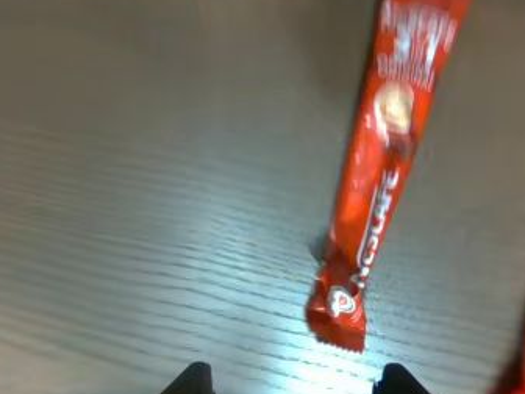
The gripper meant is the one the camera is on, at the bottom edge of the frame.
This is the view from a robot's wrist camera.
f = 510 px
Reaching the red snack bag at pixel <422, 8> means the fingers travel fifty-one millimetres right, fifty-seven millimetres up and one hundred thirty-six millimetres forward.
